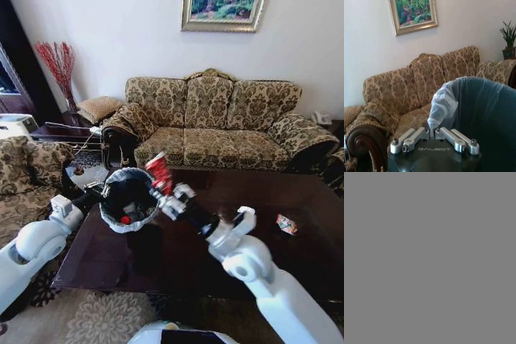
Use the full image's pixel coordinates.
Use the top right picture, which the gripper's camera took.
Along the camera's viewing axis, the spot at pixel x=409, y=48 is 2.1 meters out.
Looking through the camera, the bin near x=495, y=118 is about 0.3 meters away.
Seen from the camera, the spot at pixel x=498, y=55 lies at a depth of 2.8 meters.
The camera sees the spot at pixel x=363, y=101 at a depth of 1.8 meters.
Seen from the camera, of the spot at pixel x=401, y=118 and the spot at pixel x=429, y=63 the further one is the spot at pixel x=429, y=63.
